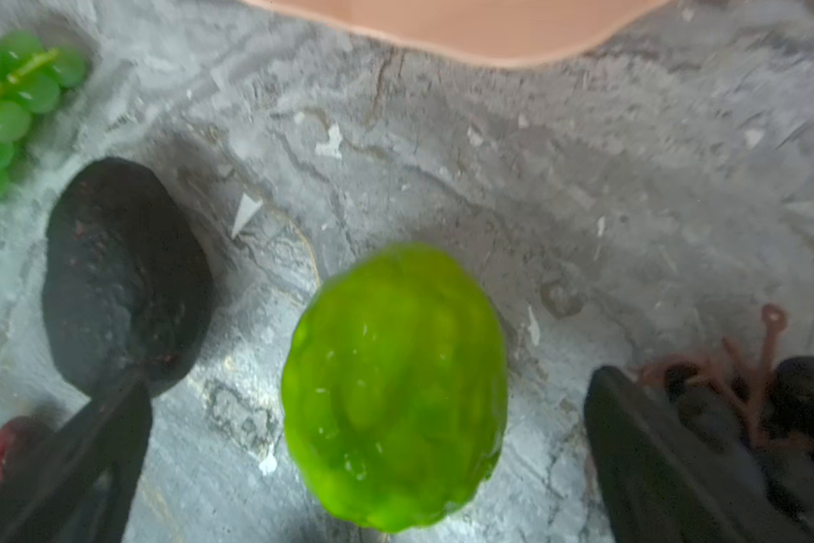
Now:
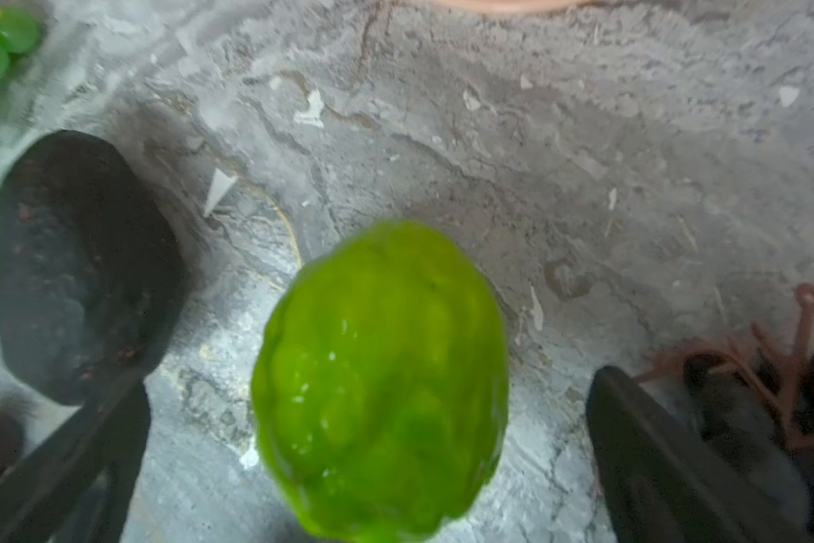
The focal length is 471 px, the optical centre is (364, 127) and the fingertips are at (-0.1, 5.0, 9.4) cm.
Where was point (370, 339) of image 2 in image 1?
[386, 340]
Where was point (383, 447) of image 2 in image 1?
[398, 432]
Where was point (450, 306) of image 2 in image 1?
[455, 315]
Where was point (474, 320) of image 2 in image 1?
[476, 327]
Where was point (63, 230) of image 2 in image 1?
[113, 244]
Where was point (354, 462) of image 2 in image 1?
[373, 445]
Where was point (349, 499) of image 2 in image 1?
[366, 479]
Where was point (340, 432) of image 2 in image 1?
[361, 417]
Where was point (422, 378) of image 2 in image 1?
[432, 373]
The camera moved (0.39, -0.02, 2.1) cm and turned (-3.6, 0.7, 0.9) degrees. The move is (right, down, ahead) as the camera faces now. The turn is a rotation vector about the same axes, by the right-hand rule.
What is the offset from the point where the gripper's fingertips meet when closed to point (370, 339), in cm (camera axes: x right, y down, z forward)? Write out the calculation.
In image 1: (386, 340)
Lens distortion: small
With the camera's turn undone = (386, 340) rotated by (3.6, -0.7, -0.9) degrees = (383, 305)
Shift in y = 305 - 339 = -34 px
Pixels from centre = 305 - 127 = 178 px
Depth = (focal length · move down - pixels from centre · move ahead) / shift = (471 · (-0.02) - 178 · 2.1) / (-34) = (-9.42 - 373.8) / (-34) = -383.22 / (-34) = 11.3 cm
Right of the camera ≈ 0.1 cm
Down from the camera ≈ 4.8 cm
Offset = (right, down, depth) - fingertips = (0.1, 4.8, 11.3) - (-0.1, 5.0, 9.4) = (0.2, -0.2, 1.9) cm
Between the fingers? no
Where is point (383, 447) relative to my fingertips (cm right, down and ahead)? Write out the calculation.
In image 1: (398, 432)
Lens distortion: small
With the camera's turn undone = (398, 432) rotated by (3.6, -0.7, -0.9) degrees = (395, 391)
Shift in y = 391 - 447 = -56 px
Pixels from centre = 391 - 127 = 264 px
Depth = (focal length · move down - pixels from centre · move ahead) / shift = (471 · (-0.02) - 264 · 2.1) / (-56) = (-9.42 - 554.4) / (-56) = -563.82 / (-56) = 10.1 cm
Right of the camera ≈ 0.4 cm
Down from the camera ≈ 6.5 cm
Offset = (right, down, depth) - fingertips = (0.4, 6.5, 10.1) - (-0.1, 5.0, 9.4) = (0.5, 1.5, 0.7) cm
Between the fingers? maybe
